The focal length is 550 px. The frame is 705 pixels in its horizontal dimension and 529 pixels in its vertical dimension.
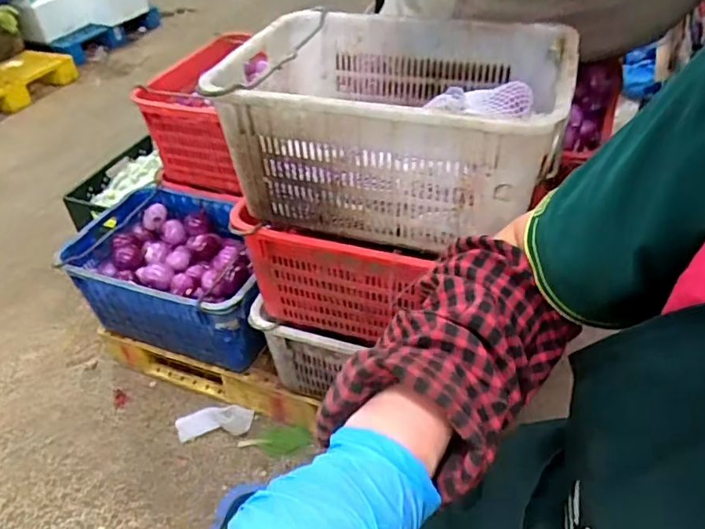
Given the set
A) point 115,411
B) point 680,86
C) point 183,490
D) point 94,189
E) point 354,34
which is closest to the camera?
point 680,86

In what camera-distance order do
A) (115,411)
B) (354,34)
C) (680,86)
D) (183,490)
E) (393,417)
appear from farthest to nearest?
(115,411) → (183,490) → (354,34) → (393,417) → (680,86)

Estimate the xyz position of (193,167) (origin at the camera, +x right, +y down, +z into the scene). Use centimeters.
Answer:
(-48.3, -29.3, 165.9)

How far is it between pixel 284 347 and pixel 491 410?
1026 mm

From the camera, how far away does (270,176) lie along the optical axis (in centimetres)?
99.7

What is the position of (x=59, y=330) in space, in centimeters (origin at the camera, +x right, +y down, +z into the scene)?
(-97.8, 22.2, 181.6)

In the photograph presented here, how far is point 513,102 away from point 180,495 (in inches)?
48.15

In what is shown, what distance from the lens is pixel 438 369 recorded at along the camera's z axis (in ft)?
0.98

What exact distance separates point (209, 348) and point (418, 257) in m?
0.71

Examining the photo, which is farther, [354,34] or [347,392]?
[354,34]

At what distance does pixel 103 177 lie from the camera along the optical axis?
6.956 feet

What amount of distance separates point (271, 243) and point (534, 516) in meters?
0.76

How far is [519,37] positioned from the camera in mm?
1026

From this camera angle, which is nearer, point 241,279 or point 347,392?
point 347,392

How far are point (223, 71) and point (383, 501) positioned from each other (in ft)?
2.84

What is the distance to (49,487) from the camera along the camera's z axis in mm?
1438

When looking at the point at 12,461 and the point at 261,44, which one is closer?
the point at 261,44

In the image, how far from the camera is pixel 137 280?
58.18 inches

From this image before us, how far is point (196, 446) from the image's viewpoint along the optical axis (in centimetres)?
149.4

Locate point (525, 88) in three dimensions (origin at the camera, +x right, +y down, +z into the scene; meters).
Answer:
(0.320, -0.326, 1.035)

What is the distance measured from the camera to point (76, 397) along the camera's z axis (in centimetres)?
162.4

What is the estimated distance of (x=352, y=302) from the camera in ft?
3.72

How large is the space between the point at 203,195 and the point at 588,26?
1.12 meters
